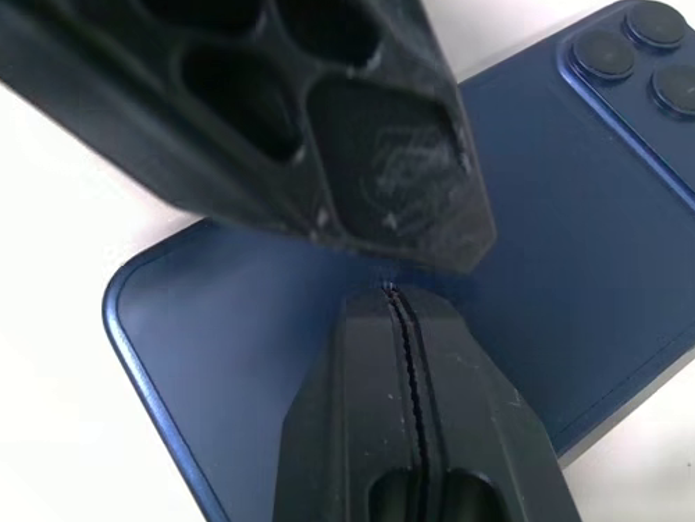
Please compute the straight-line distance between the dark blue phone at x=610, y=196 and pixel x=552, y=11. ~7.2 centimeters.
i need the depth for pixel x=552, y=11 ~15.6 centimeters.
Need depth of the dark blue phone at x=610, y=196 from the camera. ~11.4 centimeters.
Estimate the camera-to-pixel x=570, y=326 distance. ~9.9 centimeters.
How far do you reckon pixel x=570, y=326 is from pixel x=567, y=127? ~4.8 centimeters.
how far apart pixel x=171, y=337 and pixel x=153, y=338 ~0.3 centimeters.
